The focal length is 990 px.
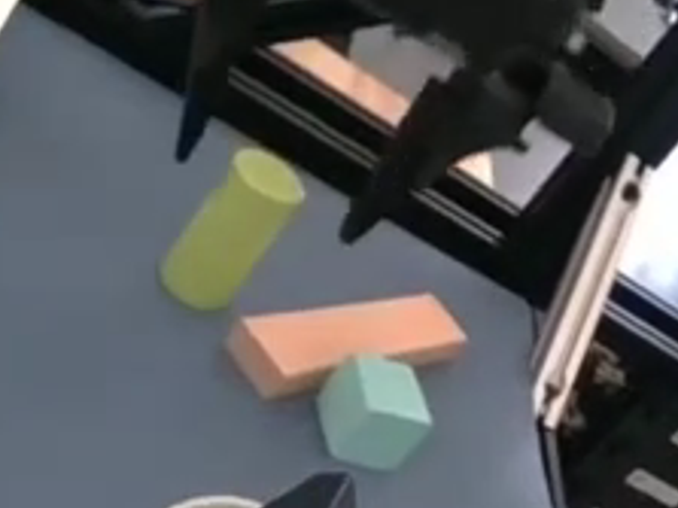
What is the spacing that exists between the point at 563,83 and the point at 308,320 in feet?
0.447

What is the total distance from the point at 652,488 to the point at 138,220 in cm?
38.3

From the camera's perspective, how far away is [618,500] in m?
0.620

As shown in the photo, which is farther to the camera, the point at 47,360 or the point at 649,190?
the point at 649,190

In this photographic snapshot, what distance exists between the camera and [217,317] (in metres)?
0.393

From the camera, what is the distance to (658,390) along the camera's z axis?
0.585 m

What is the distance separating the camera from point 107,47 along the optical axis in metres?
0.507

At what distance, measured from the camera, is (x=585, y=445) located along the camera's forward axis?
24.14 inches

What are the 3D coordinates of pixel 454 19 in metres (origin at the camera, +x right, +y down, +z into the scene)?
(0.034, -0.066, 0.285)

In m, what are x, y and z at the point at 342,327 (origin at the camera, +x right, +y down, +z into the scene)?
(0.003, 0.030, 0.407)

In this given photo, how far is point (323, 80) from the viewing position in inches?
22.82

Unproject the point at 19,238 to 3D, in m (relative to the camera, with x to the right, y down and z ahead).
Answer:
(-0.109, -0.004, 0.369)

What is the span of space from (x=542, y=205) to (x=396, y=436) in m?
0.221

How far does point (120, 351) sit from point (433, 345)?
143 millimetres

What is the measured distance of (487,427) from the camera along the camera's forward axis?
1.423 ft

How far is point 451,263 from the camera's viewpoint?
0.539 metres

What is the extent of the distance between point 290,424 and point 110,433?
0.072 meters

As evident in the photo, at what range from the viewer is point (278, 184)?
37.4cm

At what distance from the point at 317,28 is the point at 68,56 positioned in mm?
114
